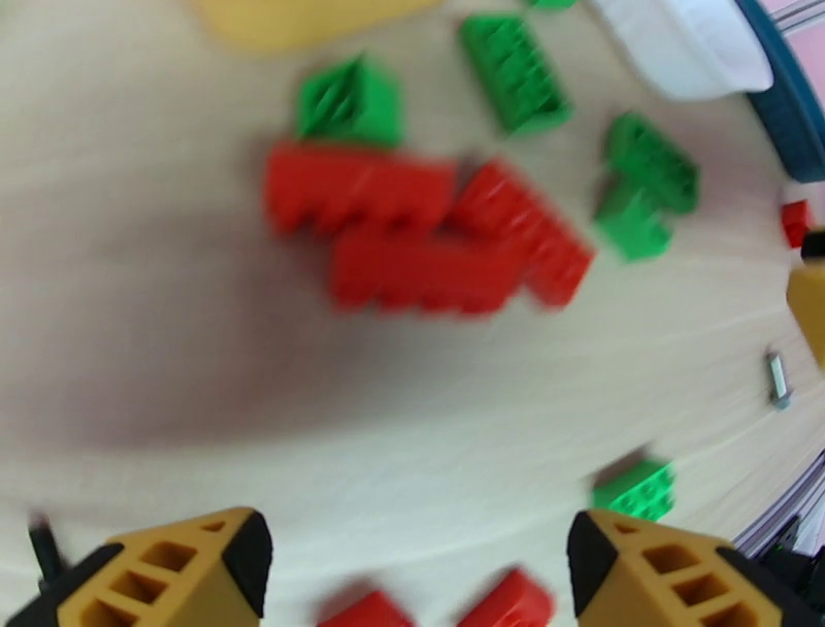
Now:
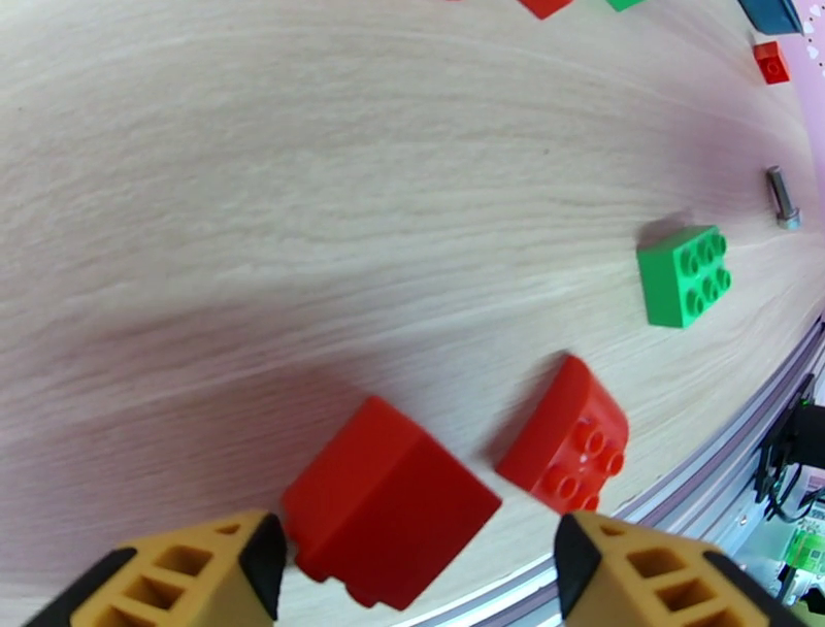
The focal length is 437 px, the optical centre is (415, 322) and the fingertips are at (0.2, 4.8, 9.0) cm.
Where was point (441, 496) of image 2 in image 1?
out of view
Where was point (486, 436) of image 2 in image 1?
[440, 620]
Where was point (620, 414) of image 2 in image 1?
[548, 603]
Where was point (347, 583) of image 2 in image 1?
out of view
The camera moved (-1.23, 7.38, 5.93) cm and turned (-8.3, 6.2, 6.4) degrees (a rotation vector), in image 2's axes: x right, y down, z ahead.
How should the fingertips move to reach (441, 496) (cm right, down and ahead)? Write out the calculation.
Same point in image 1: out of view, so can't triangulate
Estimated depth ≈ 8.9 cm
Right of the camera ≈ 0.6 cm
Down from the camera ≈ 3.8 cm
Offset = (right, down, depth) − fingertips = (0.6, 3.8, 8.9) − (0.2, 4.8, 9.0) = (0.4, -1.0, -0.1) cm
Would closing now pinch that exact spot? yes
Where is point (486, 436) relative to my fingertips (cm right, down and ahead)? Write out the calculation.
Same point in image 1: (440, 620)
Lens distortion: too large to triangulate
Estimated depth ≈ 13.1 cm
Right of the camera = (x − centre x) × depth ÷ focal length = (486 − 415) × 13.1 ÷ 437 = 2.1 cm
Down from the camera = (y − centre y) × depth ÷ focal length = (436 − 322) × 13.1 ÷ 437 = 3.4 cm
Offset = (right, down, depth) − fingertips = (2.1, 3.4, 13.1) − (0.2, 4.8, 9.0) = (1.9, -1.4, 4.1) cm
Would closing now pinch that exact spot? no
